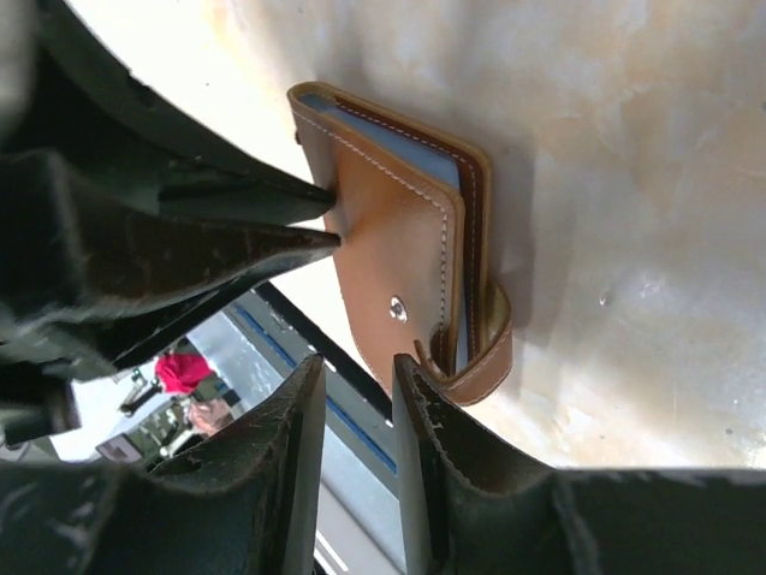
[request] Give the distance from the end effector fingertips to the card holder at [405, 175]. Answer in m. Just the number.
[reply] 0.06
